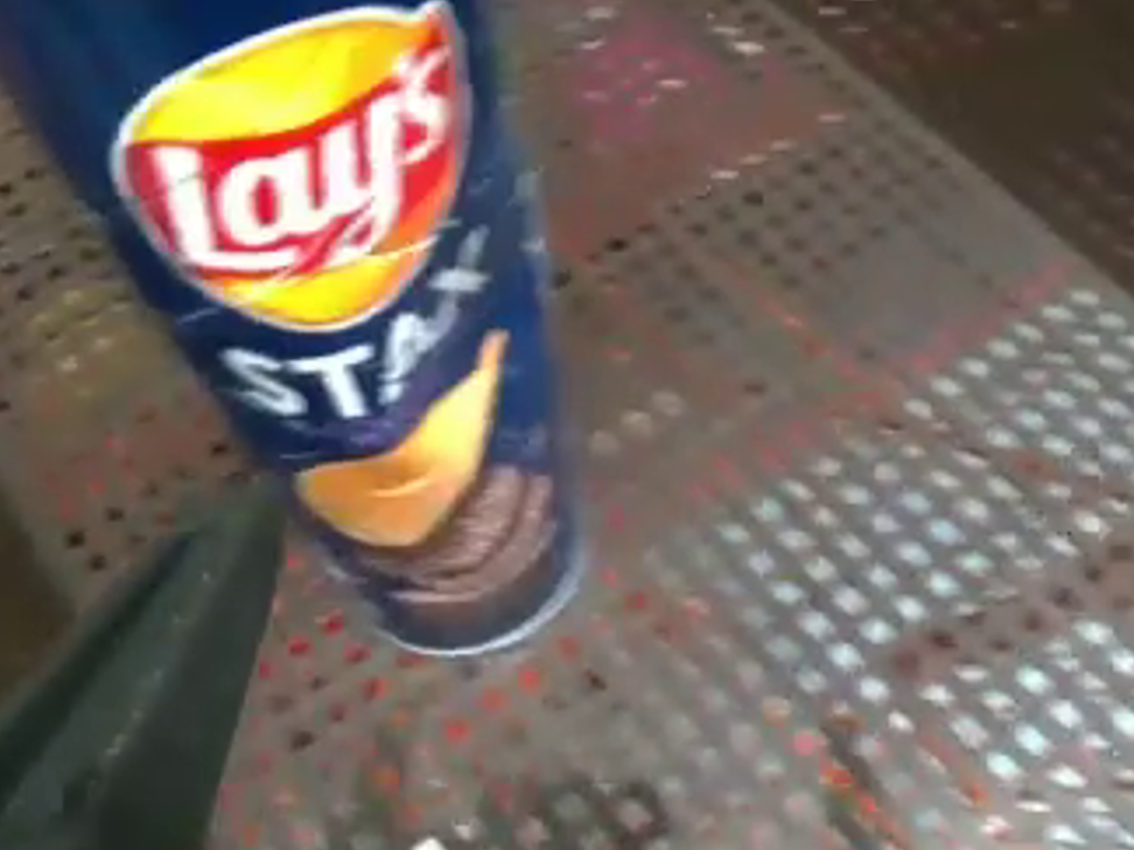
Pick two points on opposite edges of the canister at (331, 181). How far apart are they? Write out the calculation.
Real size ≈ 5.9 cm
Opposite edges: (158, 306), (494, 65)
Apparent size = √((494 − 158)² + (306 − 65)²) = 413 px
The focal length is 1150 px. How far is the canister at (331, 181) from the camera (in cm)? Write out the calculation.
Distance = focal length × real size ÷ apparent size = 1150 × 5.9 ÷ 413 = 16.4 cm
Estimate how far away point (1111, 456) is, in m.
0.297
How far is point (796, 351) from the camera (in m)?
0.318
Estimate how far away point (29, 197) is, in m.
0.348
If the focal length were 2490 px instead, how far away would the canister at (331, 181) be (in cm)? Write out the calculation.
Distance = focal length × real size ÷ apparent size = 2490 × 5.9 ÷ 413 = 35.6 cm
